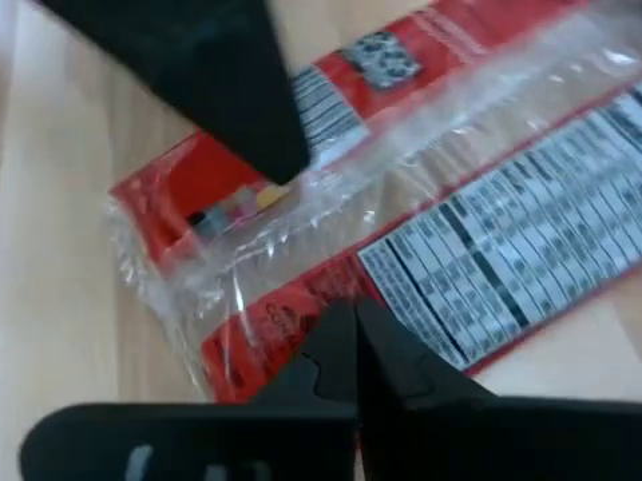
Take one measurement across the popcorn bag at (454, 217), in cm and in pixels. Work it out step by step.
Actual size: about 8.4 cm
Edge pixels: (352, 45), (525, 336)
Size in pixels = sqrt((525 - 352)^2 + (336 - 45)^2) = 339 px
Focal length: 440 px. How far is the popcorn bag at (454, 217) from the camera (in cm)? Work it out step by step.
Depth = focal length * actual size / size in pixels = 440 * 8.4 / 339 = 10.9 cm
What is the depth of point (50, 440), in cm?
3.5
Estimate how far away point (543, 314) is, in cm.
9.5
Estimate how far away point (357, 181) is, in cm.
10.7
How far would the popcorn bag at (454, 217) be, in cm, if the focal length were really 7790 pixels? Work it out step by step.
Depth = focal length * actual size / size in pixels = 7790 * 8.4 / 339 = 193.0 cm
